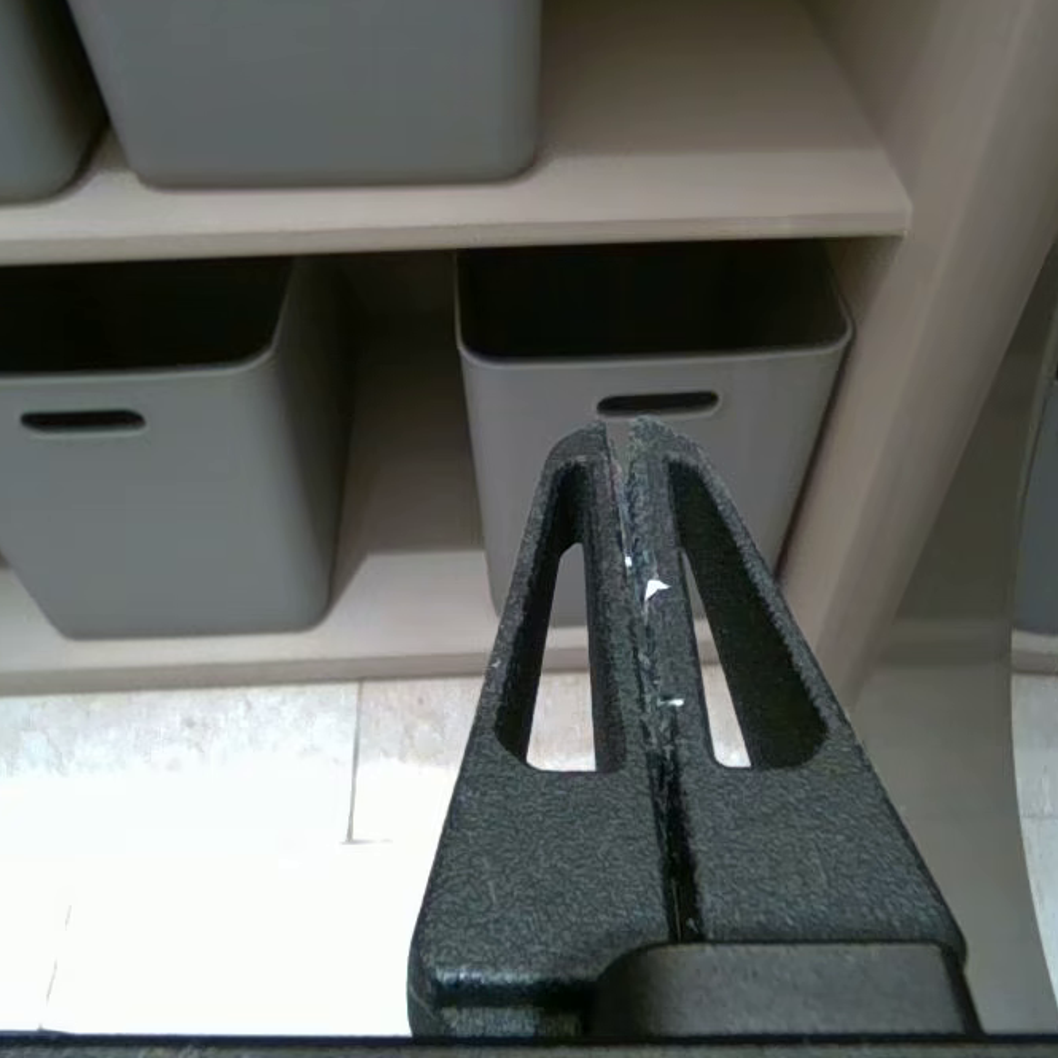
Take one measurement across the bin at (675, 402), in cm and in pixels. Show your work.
Actual span ≈ 23.6 cm
Endpoints: (469, 429), (831, 383)
Span in pixels = √((831 - 469)² + (429 - 383)²) = 365 px
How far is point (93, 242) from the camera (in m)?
0.558
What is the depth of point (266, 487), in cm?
72.2
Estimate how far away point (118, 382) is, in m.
0.638
